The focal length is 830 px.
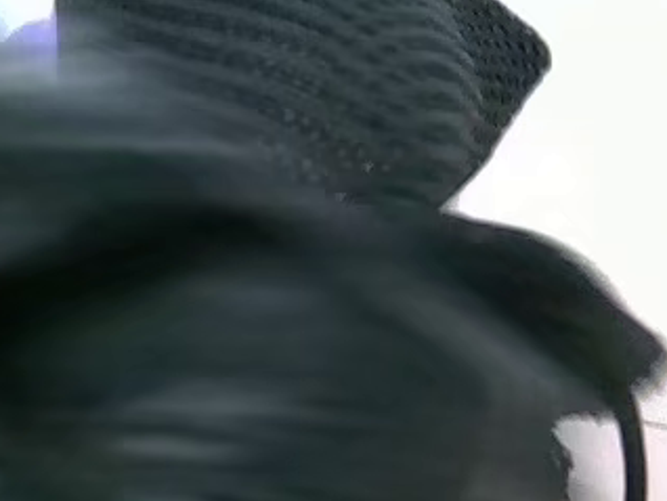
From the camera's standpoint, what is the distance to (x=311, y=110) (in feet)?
0.228

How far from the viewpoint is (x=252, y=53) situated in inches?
2.80

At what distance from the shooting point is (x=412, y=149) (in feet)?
0.236

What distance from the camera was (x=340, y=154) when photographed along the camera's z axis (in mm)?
69

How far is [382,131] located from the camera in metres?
0.071

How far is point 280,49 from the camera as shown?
0.235 feet

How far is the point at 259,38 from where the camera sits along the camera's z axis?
0.235 feet

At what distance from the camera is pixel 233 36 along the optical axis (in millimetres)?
72
